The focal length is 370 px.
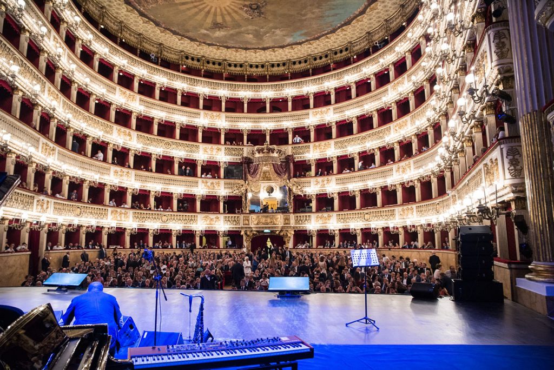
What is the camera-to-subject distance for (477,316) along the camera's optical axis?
28.0 feet

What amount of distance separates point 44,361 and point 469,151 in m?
16.7

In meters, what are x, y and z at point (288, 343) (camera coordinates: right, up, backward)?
(0.14, -1.85, -4.30)

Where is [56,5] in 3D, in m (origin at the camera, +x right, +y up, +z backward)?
(-13.37, 10.91, -22.38)

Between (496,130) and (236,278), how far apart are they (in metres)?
11.9

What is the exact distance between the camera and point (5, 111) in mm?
16641

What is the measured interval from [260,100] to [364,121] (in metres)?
10.6

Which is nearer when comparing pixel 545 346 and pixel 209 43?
pixel 545 346

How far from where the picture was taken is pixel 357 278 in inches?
613

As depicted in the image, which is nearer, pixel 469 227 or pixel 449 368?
pixel 449 368

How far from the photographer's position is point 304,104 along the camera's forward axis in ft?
121

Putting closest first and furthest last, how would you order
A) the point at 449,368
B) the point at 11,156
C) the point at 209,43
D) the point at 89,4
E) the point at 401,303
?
the point at 449,368 → the point at 401,303 → the point at 11,156 → the point at 89,4 → the point at 209,43

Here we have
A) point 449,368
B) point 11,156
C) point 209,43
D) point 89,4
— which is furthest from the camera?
point 209,43

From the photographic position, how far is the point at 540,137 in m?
8.40

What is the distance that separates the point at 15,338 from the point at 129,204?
28577mm

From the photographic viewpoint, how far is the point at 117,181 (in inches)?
1131

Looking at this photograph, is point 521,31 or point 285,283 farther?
point 285,283

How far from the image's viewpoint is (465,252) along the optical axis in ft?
33.7

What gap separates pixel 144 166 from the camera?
108 feet

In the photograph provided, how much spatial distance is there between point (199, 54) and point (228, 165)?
37.0 ft

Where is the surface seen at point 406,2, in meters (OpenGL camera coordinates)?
(9.85, 13.90, -28.17)

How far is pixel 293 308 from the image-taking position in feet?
32.8

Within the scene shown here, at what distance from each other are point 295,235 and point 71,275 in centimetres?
2218
